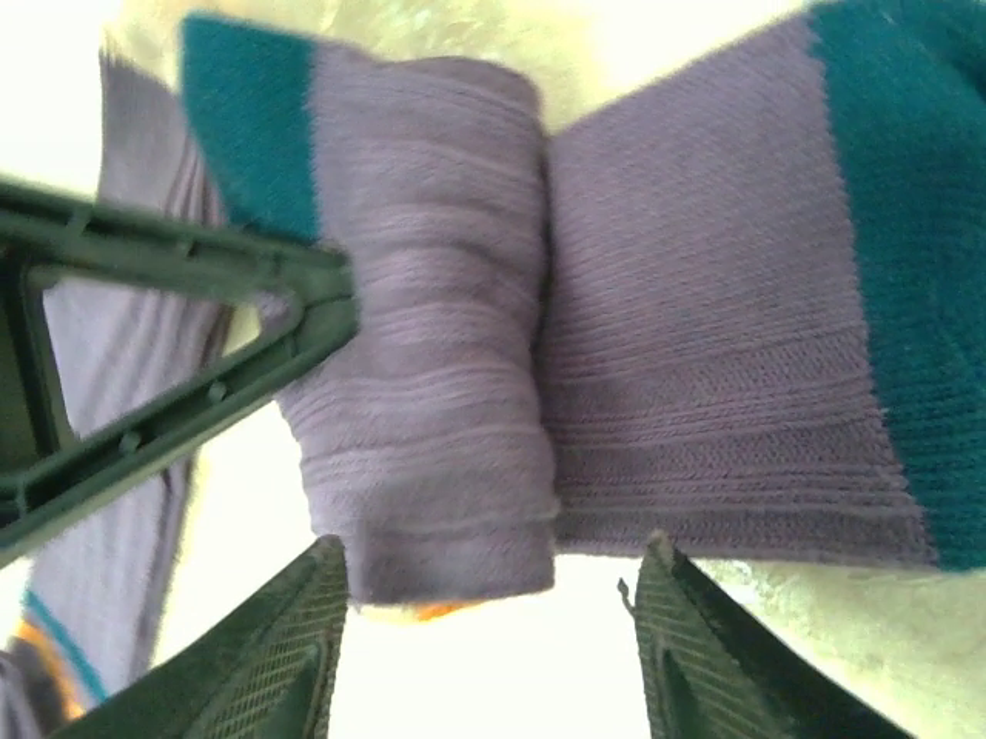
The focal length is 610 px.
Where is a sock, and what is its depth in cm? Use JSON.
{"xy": [409, 160], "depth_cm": 10.4}
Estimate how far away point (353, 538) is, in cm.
10.5
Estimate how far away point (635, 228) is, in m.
0.116
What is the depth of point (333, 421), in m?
0.109
